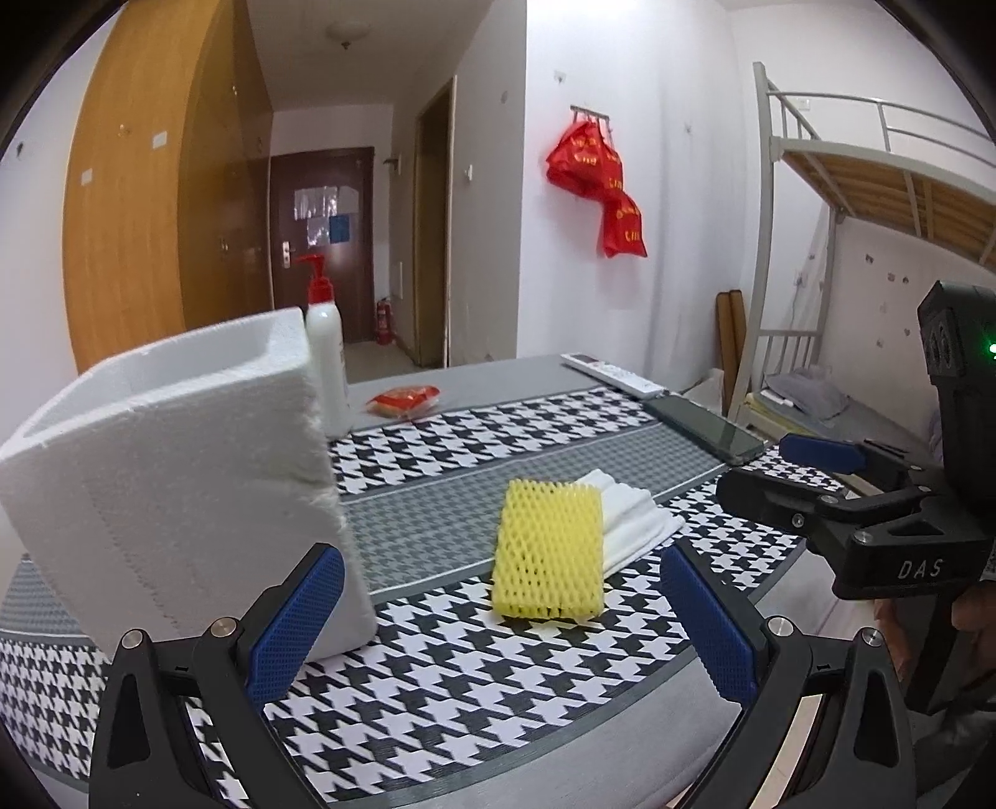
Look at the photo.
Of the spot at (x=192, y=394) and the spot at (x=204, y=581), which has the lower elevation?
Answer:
The spot at (x=204, y=581) is lower.
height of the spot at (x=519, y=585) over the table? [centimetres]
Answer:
It's 1.9 cm up.
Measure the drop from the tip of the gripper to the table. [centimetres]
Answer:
I'd estimate 10.4 cm.
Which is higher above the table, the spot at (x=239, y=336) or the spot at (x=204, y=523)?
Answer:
The spot at (x=239, y=336) is higher.
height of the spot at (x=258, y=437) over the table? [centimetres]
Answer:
Its height is 14.1 cm.
